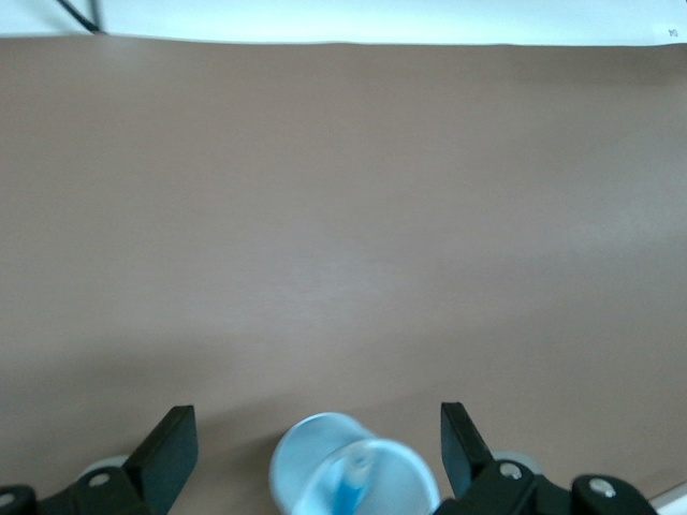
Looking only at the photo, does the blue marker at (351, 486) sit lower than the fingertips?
yes
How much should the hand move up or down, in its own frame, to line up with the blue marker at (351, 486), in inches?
down by 3.3 inches
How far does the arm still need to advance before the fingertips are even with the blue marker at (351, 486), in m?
about 0.070 meters
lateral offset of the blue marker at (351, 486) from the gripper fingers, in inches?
right by 0.6 inches
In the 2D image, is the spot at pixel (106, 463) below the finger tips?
yes
